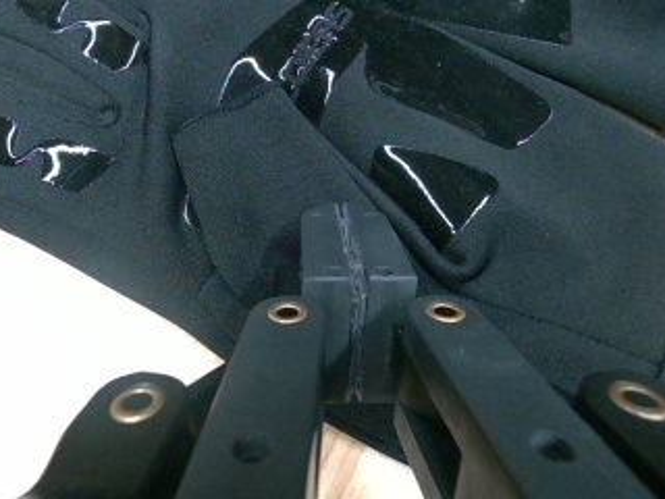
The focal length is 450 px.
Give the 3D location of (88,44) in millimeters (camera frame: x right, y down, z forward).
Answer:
(-59, -49, 105)

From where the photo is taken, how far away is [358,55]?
0.117 meters

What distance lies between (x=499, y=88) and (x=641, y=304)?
0.062 m

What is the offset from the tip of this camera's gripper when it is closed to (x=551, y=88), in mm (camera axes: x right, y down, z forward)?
(55, -45, 11)

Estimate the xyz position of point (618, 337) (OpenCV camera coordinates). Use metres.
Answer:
(0.064, 0.020, 0.104)

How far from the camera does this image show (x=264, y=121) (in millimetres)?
107

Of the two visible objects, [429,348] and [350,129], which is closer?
[429,348]

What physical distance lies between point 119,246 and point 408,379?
0.068m

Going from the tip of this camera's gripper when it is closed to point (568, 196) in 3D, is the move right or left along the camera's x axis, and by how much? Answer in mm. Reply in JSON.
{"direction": "right", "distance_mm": 55}

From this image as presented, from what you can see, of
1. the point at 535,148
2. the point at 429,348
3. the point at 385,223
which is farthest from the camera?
the point at 535,148

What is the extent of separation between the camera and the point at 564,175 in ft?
0.390

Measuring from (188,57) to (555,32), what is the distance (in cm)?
9.9

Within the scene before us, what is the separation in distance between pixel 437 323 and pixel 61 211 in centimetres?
8.6

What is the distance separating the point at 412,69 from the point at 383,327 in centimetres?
7.2

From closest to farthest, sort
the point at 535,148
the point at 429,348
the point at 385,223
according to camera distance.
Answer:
the point at 429,348 → the point at 385,223 → the point at 535,148

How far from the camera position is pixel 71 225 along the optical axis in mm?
100

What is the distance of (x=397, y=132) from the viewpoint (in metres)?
0.112

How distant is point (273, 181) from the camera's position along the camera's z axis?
104mm

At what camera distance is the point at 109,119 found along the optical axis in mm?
104

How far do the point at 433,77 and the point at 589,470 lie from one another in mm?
99

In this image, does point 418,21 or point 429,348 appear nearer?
point 429,348

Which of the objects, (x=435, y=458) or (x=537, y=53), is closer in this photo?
(x=435, y=458)

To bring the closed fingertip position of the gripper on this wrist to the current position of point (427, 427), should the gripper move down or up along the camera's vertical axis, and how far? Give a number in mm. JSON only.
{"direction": "down", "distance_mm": 27}

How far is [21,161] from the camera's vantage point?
10.0cm

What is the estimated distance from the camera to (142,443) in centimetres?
5.1

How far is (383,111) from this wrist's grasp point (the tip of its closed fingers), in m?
0.038

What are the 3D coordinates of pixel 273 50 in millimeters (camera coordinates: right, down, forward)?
(-15, -50, 113)
